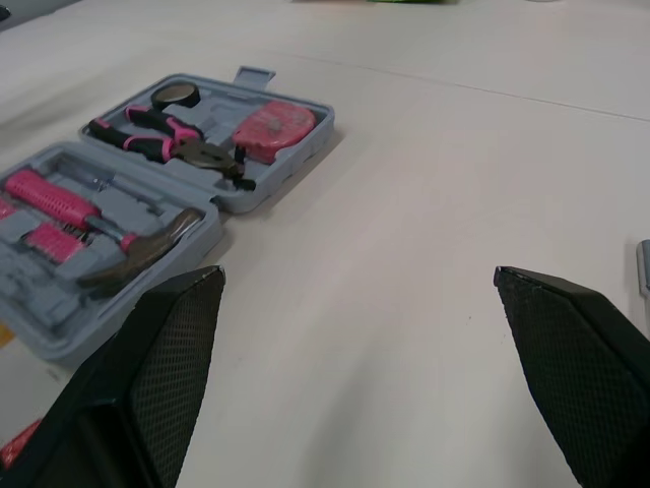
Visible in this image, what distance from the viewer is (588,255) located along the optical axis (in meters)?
0.199

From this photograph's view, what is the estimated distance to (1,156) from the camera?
36.1 cm

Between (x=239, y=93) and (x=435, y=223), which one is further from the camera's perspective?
(x=239, y=93)

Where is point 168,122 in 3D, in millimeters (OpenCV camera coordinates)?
(-129, -99, 321)

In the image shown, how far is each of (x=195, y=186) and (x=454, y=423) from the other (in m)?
0.203

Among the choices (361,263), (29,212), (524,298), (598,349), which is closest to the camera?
(598,349)

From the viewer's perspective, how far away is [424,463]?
0.482 feet

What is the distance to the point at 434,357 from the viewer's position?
0.174m

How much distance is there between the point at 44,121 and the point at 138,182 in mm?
215

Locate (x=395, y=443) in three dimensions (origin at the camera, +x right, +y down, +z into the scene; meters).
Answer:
(0.027, 0.078, 0.154)

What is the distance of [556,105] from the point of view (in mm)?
298

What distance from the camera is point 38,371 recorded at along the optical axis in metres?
0.201

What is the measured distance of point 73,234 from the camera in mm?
250

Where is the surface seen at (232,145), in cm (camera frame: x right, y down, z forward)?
(-7.2, -7.5, 30.4)

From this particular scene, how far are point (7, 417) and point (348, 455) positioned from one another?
0.165 metres

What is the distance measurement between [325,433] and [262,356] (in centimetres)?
4.7

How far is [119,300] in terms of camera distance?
0.660 feet

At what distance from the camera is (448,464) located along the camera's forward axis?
14.5 centimetres

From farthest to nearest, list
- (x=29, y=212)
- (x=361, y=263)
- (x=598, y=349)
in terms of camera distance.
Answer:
(x=29, y=212), (x=361, y=263), (x=598, y=349)

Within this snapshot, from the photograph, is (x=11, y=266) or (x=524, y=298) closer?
(x=524, y=298)

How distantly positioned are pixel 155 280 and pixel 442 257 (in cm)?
15.3

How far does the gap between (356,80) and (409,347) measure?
0.269m

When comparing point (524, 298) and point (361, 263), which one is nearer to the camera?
point (524, 298)
